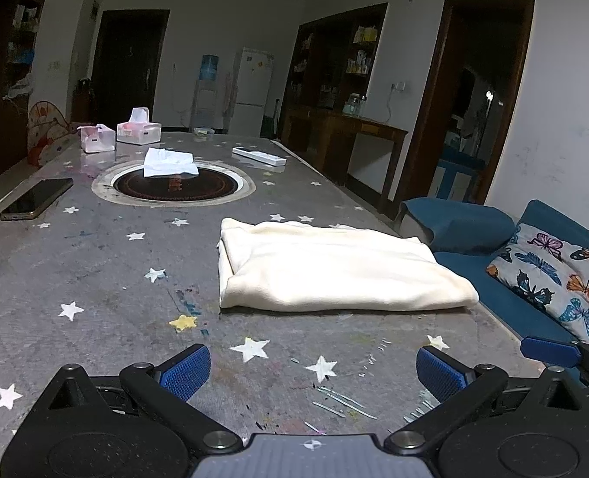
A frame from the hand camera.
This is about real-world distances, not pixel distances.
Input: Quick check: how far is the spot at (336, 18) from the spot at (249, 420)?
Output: 4.487 m
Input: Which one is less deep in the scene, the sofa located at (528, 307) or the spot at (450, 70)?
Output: the sofa located at (528, 307)
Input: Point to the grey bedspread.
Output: No grey bedspread in view, so I can't say.
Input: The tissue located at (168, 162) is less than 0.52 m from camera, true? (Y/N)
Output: N
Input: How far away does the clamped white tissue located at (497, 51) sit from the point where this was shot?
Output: I can't find the clamped white tissue in this picture.
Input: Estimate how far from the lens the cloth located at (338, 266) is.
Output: 0.326 m
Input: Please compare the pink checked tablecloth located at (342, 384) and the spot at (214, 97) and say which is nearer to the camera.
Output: I don't see the pink checked tablecloth anywhere in the frame.
